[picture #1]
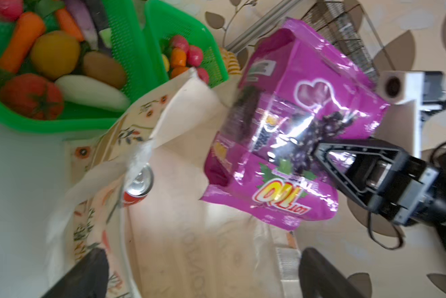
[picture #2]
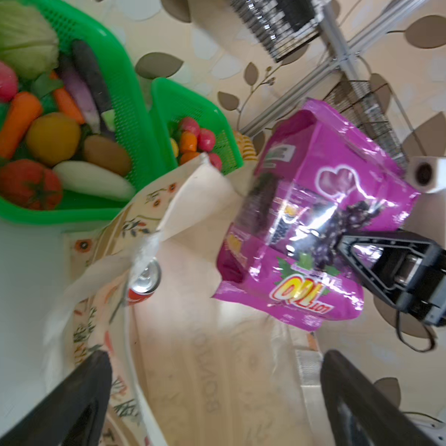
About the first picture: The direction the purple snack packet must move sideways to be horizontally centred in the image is left.
